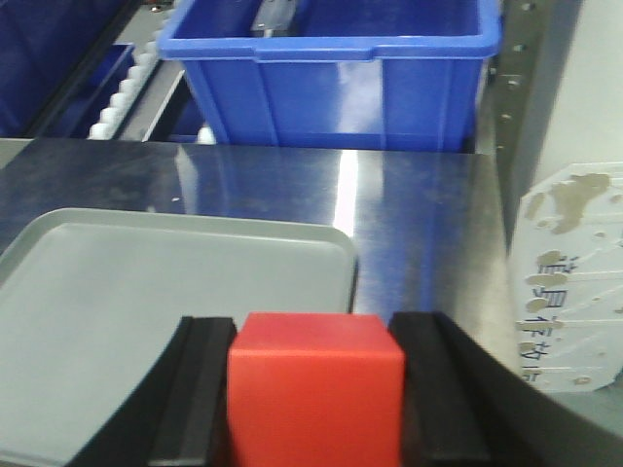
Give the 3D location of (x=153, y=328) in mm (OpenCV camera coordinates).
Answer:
(-138, 98, 426)

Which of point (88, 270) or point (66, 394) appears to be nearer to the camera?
point (66, 394)

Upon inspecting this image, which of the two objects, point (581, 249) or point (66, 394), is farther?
point (581, 249)

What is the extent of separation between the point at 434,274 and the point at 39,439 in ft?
1.12

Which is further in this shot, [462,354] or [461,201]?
[461,201]

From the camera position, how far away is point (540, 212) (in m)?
0.83

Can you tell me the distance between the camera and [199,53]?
1.713ft

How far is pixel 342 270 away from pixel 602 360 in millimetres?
928

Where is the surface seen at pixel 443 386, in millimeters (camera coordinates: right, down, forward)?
(25, 32, 91)

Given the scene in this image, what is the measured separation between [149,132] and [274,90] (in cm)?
22.5

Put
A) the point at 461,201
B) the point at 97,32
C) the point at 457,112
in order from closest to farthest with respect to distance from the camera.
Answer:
the point at 461,201 < the point at 457,112 < the point at 97,32

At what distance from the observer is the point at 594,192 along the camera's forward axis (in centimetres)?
79.5

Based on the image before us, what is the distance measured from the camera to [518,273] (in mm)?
923

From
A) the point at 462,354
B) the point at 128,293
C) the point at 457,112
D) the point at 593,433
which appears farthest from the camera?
the point at 457,112

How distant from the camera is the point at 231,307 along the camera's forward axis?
0.43m

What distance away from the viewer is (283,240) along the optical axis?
0.48 meters

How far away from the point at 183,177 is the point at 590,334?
0.91 m

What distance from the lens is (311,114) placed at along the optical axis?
0.57 metres

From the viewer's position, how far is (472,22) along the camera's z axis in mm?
530

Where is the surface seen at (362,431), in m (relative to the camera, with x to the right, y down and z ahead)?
(0.010, 0.041, 0.093)

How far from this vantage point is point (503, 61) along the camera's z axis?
628mm

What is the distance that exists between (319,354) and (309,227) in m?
0.38
